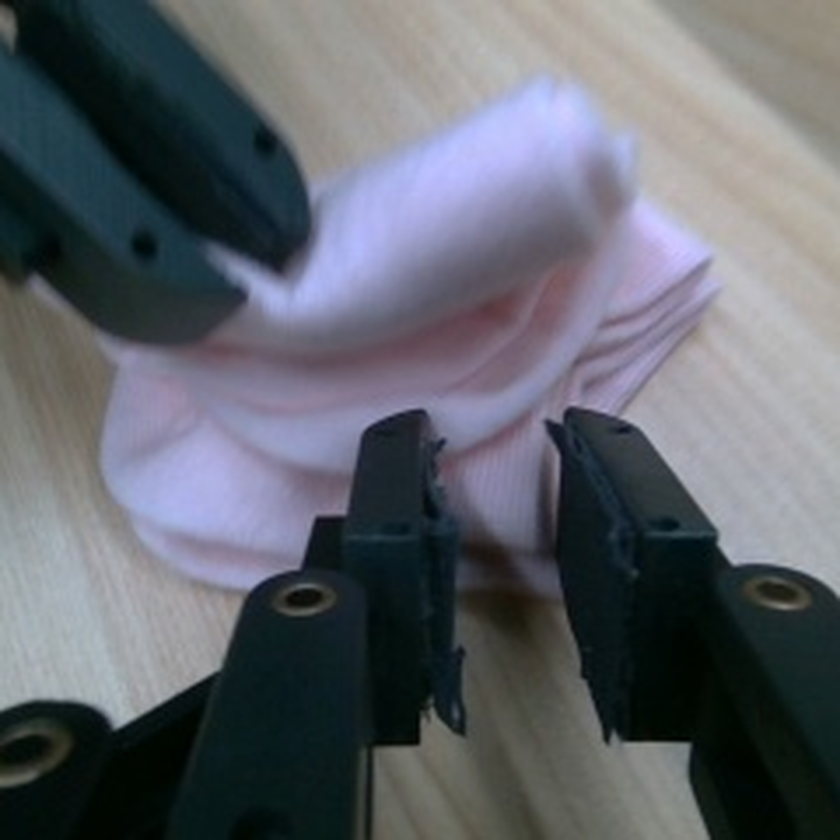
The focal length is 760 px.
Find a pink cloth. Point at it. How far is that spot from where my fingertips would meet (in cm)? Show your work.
Where the fingertips would meet: pixel (493, 464), depth ≈ 11.2 cm
Pink cloth: pixel (411, 292), depth ≈ 9.0 cm
Ahead = object depth - fingertip depth = 9.0 - 11.2 = -2.2 cm
Right of the fingertips ≈ -1.1 cm
Down from the fingertips ≈ -2.2 cm
Total distance = sqrt(ahead^2 + right^2 + down^2) = sqrt((-2.2)^2 + (-1.1)^2 + (-2.2)^2) = 3.3 cm
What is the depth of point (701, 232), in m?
0.14
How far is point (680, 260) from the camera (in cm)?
12.6
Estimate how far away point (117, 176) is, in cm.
7.8
